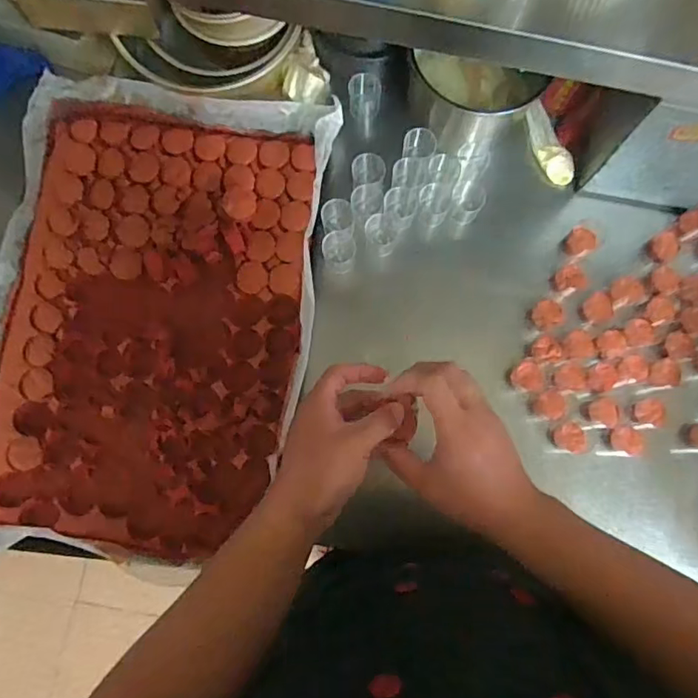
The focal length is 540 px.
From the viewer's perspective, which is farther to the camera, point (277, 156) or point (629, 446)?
point (277, 156)

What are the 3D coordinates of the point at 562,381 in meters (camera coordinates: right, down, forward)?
(0.284, 0.043, 0.696)

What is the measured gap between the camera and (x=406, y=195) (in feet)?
2.471

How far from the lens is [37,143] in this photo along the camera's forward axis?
73.7cm

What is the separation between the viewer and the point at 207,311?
0.722 m

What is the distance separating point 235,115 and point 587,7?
0.461 metres

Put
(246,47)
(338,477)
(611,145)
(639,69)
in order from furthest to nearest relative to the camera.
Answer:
(246,47), (611,145), (639,69), (338,477)

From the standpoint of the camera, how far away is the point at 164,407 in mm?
698

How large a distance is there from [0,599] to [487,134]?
1.542m

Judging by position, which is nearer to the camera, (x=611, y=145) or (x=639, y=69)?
(x=639, y=69)

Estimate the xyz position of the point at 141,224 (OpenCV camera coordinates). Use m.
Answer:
(-0.277, -0.167, 0.738)

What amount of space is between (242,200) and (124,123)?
19.9 centimetres

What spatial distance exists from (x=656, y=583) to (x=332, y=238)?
54.0 cm

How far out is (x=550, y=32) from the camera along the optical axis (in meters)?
0.510

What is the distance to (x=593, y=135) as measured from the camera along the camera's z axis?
734mm

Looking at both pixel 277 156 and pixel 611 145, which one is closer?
pixel 611 145

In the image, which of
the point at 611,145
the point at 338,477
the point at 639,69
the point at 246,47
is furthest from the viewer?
the point at 246,47

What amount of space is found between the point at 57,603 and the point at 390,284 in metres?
1.219

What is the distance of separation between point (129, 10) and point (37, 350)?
455mm

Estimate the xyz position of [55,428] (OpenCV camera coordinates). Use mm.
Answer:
(-368, 101, 694)

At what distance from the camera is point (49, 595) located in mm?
1360

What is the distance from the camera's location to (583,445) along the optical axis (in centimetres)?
68.6

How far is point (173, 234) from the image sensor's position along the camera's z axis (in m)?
0.733
